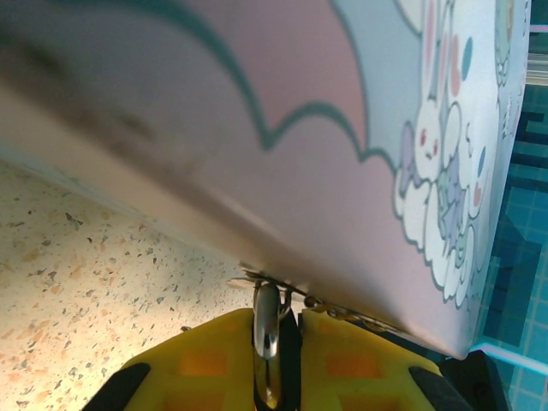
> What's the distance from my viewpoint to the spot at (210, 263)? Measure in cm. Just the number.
17.4
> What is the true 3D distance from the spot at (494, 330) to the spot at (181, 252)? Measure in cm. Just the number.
61.1
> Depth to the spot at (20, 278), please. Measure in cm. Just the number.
8.8
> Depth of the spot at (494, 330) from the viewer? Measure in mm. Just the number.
557
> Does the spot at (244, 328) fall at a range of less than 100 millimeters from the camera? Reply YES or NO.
YES.
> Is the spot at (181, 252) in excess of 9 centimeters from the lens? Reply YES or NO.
YES.
